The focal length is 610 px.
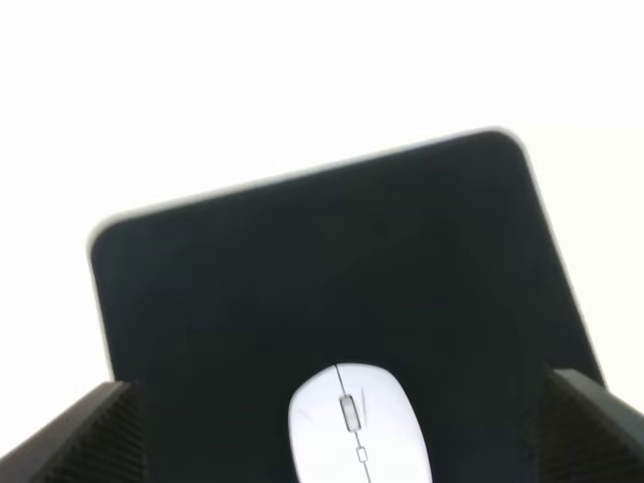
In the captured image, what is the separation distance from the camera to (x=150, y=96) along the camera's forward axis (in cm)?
30.9

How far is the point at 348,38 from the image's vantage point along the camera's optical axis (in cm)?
32.2

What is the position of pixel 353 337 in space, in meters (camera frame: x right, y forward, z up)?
(0.015, 0.290, -0.047)

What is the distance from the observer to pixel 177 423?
274mm

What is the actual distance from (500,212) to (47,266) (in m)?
0.22

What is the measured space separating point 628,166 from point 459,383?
0.476 feet

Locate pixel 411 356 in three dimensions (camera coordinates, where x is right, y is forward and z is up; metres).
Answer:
(0.043, 0.290, -0.056)

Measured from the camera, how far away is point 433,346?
292 millimetres

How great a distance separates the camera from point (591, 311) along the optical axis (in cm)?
30.4

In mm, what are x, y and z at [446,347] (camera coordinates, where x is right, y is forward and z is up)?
(60, 292, -52)

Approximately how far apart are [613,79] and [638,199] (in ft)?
0.22

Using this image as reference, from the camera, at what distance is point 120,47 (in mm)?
312

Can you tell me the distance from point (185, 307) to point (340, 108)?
0.13 m

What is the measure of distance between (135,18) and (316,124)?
10.7 cm

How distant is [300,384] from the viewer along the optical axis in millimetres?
282

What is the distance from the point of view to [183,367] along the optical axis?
281 mm

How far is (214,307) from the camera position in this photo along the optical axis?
0.950ft

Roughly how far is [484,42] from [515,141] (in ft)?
0.18
